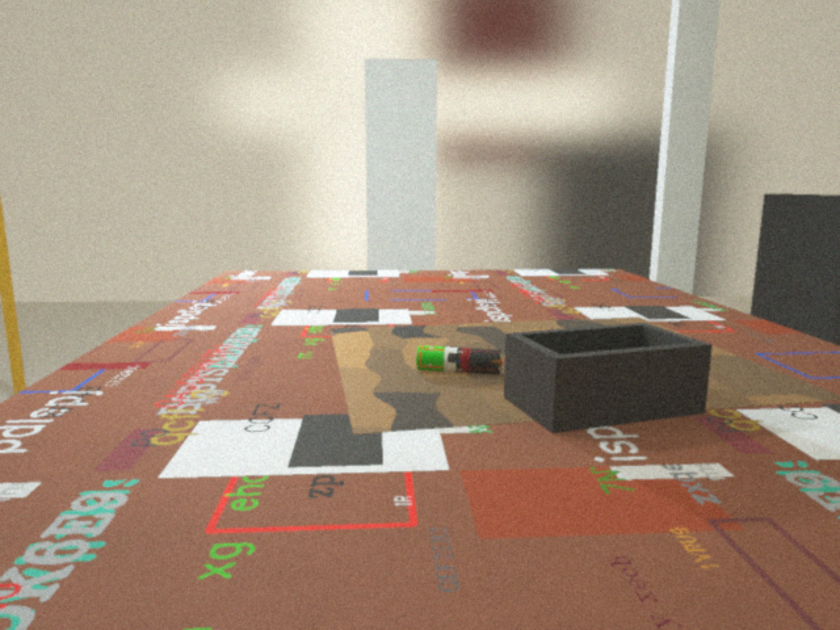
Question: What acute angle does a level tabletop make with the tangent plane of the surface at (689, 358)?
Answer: 90°

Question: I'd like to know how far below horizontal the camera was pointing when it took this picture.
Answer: 12°

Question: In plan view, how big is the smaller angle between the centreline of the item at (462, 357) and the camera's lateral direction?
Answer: 10°

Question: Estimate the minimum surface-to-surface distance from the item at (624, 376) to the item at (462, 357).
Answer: 0.045 m

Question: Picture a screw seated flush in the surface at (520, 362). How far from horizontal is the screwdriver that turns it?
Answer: 0°

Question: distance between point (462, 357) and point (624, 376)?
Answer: 0.146 m

